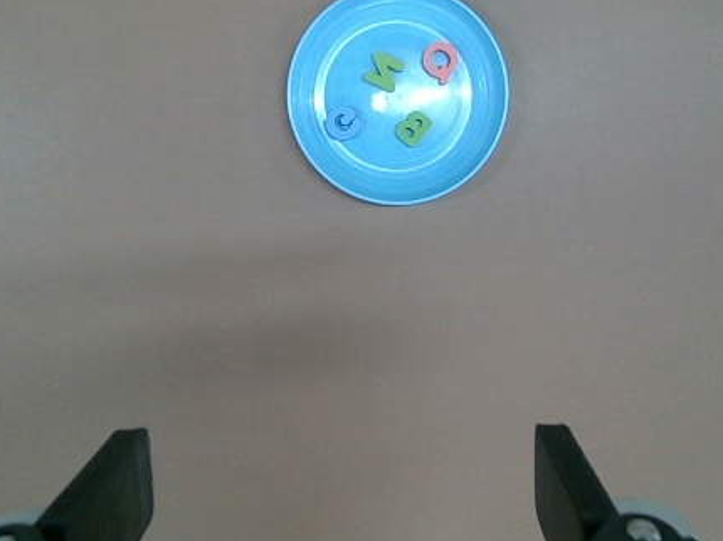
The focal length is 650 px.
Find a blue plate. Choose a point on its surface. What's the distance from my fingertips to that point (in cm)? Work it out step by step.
Where the fingertips would meet: at (343, 437), depth ≈ 16.4 cm
Blue plate: at (399, 81), depth ≈ 59.9 cm
Ahead = object depth − fingertip depth = 59.9 − 16.4 = 43.5 cm
Right of the fingertips ≈ 2.3 cm
Down from the fingertips ≈ -17.0 cm
Straight-line distance = √(ahead² + right² + down²) = √(43.5² + 2.3² + (-17.0)²) = 46.8 cm
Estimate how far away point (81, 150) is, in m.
0.614
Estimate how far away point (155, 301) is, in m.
0.623
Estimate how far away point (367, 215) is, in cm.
61.4
